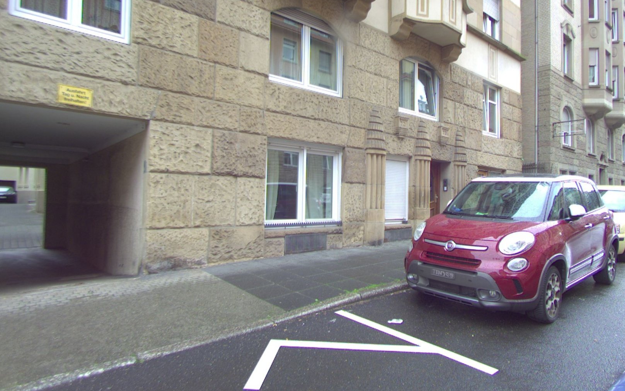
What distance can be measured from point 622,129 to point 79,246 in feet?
95.6

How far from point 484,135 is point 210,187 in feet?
31.2

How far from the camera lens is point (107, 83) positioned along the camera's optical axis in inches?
218

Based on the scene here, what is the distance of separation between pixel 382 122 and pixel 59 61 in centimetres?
633

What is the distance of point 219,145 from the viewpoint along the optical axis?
6.62m

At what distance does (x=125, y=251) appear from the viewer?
6.94 meters

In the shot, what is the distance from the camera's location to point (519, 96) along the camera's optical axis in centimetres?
1394

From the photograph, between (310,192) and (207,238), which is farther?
(310,192)

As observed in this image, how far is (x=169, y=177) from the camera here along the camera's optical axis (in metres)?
6.15

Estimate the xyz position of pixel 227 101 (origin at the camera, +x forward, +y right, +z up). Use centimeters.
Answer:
(672, -149, 158)

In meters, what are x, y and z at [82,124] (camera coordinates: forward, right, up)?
(6.76, -3.96, 1.18)

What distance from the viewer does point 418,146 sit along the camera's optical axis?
1003 centimetres

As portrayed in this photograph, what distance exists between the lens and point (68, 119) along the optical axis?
6305mm

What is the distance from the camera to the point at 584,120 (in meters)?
18.6

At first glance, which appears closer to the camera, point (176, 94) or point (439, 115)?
point (176, 94)

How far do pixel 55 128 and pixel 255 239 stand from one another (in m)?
4.24

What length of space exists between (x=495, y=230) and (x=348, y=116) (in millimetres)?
4930

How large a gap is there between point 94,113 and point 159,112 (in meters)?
0.86

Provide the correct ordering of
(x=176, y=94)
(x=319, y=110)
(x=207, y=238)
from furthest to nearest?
(x=319, y=110) > (x=207, y=238) > (x=176, y=94)

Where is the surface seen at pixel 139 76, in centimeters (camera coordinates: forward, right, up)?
(583, -259, 172)

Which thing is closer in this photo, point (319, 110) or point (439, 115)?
point (319, 110)

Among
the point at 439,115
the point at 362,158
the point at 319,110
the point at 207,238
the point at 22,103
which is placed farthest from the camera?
the point at 439,115

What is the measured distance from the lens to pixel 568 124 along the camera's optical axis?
17.7 metres
